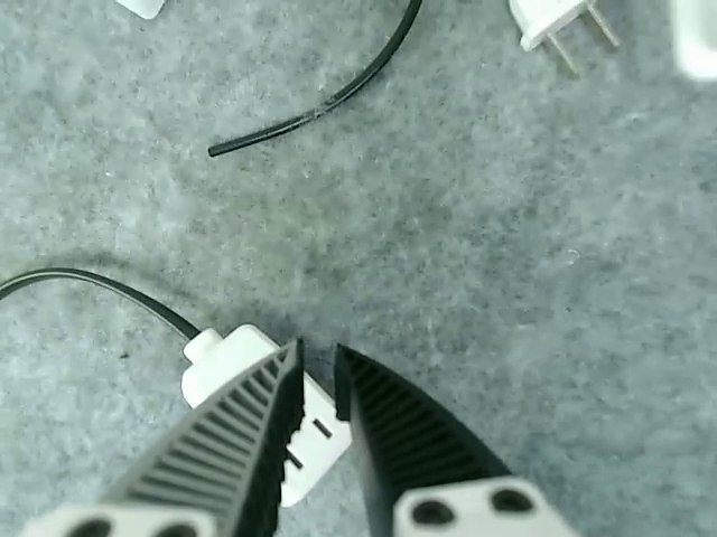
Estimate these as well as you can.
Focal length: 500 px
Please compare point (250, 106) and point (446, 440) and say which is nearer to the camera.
Point (446, 440) is in front.
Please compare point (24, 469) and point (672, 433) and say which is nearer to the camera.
Point (672, 433) is in front.
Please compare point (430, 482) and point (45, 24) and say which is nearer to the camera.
Point (430, 482) is in front.
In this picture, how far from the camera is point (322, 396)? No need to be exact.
It's roughly 0.14 m from the lens.
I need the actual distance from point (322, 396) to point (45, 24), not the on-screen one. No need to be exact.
Roughly 0.16 m in a straight line.
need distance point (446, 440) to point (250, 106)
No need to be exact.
roughly 0.12 m
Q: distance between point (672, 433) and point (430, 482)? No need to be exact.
About 0.11 m apart.
